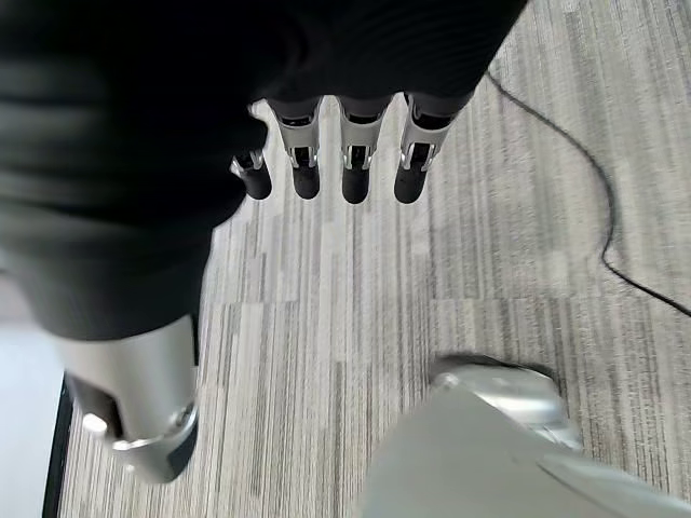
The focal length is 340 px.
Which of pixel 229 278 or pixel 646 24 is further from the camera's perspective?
pixel 229 278

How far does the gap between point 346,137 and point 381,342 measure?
2.187 ft

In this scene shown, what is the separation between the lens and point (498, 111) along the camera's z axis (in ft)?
2.44

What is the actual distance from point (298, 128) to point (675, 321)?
29.15 inches

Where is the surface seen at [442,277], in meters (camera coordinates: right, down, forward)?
(0.240, 0.003, 0.737)

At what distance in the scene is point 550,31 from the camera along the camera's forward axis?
2.408 ft

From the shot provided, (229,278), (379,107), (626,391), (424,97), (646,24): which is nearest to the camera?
(424,97)

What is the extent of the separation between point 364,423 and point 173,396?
776 millimetres

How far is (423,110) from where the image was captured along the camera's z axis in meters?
0.11

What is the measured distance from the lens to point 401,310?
2.522 feet

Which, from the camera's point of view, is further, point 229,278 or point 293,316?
point 229,278

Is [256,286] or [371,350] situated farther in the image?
[256,286]

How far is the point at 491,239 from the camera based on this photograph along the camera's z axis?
0.71m

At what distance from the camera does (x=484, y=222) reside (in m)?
0.72

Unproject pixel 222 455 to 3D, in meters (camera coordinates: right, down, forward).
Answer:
(-0.298, 0.496, 0.945)

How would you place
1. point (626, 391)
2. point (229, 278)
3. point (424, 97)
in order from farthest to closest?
point (229, 278)
point (626, 391)
point (424, 97)

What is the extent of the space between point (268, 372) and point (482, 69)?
0.91 meters

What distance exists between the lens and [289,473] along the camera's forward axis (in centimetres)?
84.2

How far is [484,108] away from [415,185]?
0.73 m

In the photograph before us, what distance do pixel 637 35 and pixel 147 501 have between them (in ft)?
5.58

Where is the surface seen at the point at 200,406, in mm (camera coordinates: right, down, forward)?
(-384, 382, 1006)

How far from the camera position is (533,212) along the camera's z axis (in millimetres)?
683

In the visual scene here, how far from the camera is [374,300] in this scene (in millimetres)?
802
